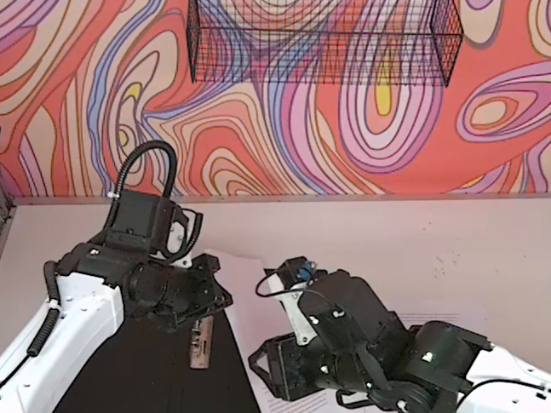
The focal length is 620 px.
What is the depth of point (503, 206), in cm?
126.9
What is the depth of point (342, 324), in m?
0.57
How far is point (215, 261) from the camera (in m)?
0.79
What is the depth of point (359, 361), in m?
0.57
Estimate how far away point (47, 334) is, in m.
0.53
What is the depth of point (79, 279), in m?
0.59
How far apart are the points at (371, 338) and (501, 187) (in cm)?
83.3
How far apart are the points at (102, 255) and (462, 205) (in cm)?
84.3
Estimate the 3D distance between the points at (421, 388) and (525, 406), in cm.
8.4
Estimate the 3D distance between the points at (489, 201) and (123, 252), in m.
0.88
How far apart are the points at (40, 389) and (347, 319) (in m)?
0.27
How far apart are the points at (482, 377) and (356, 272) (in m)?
0.61
